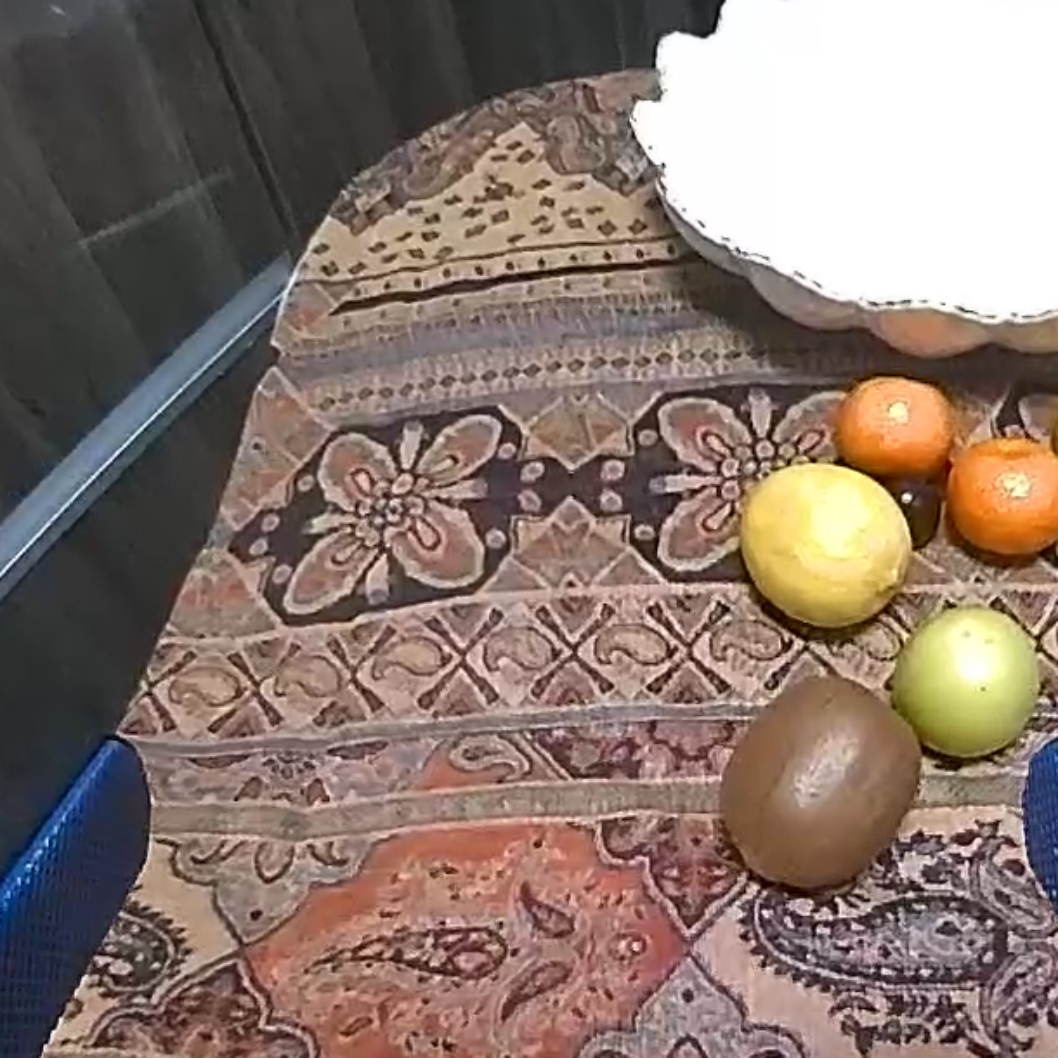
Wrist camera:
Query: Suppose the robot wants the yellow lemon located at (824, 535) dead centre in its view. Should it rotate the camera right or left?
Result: right
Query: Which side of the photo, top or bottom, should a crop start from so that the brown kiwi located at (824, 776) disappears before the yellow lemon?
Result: bottom
